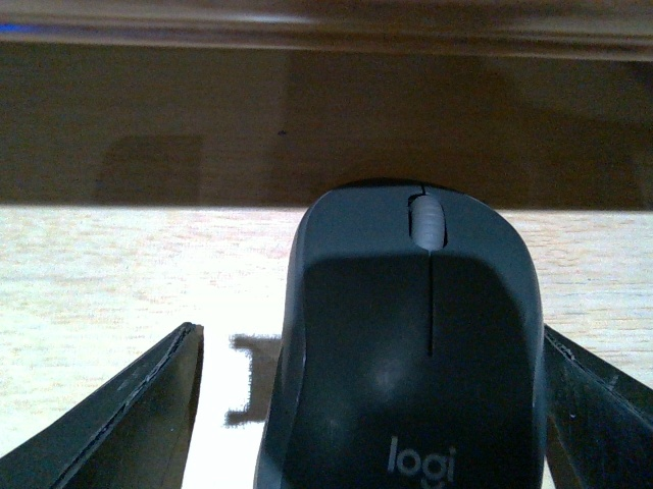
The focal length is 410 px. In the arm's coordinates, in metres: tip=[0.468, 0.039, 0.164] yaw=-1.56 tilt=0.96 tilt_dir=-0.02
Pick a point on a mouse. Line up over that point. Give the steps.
Mouse: pixel (413, 346)
Going straight down, the gripper lands at: (358, 340)
Gap right in the picture ≈ 0.009 m
Gap up in the picture ≈ -0.005 m
Picture right, in the arm's axes = (cos(yaw), sin(yaw)) = (cos(-1.56), sin(-1.56)) = (0.011, -1.000)
Picture up, in the arm's axes = (-sin(yaw), cos(yaw)) = (1.000, 0.011)
Move = gap right * picture right + gap up * picture up = 0.009 * (0.011, -1.000) + (-0.005) * (1.000, 0.011) = (-0.005, -0.009) m
Goal = tip + move = (0.468, 0.039) + (-0.005, -0.009) = (0.463, 0.030) m
Distance to move = sqrt((-0.005)^2 + (-0.009)^2) = 0.010 m
Lined up before moving (within 0.02 m)? 0.010 < 0.02, so yes
